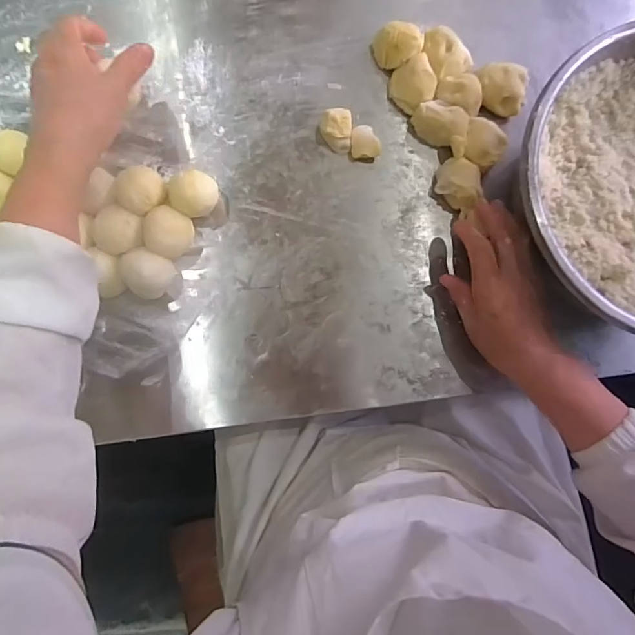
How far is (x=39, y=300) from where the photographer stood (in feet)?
1.005

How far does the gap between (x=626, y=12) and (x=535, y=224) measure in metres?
0.323

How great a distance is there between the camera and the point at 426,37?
0.491m

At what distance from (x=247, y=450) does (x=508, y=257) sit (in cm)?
36.9

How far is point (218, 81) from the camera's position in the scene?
503 mm

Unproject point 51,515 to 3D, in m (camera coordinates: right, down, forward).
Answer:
(-0.160, 0.119, 0.275)

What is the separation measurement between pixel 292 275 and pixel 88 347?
224mm

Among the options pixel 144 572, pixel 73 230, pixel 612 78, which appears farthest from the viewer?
pixel 144 572

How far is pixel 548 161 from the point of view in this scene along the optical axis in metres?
0.432

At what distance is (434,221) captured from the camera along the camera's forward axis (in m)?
0.496

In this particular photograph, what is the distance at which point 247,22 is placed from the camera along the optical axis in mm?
519

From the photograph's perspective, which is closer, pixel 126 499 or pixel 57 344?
pixel 57 344

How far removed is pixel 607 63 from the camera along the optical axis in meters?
0.437

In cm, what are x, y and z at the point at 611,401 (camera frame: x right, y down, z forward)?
(25.2, 7.2, 39.2)

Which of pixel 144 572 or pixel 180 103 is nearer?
pixel 180 103

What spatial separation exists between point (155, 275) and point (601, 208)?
421mm

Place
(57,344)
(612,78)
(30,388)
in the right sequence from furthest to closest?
(612,78) > (57,344) > (30,388)

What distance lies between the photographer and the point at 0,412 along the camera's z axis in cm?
26.7

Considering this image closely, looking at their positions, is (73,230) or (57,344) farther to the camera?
(73,230)

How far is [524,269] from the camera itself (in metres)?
0.426

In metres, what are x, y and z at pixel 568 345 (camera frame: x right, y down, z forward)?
(0.273, 0.030, 0.497)

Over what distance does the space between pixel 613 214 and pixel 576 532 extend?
0.346 meters
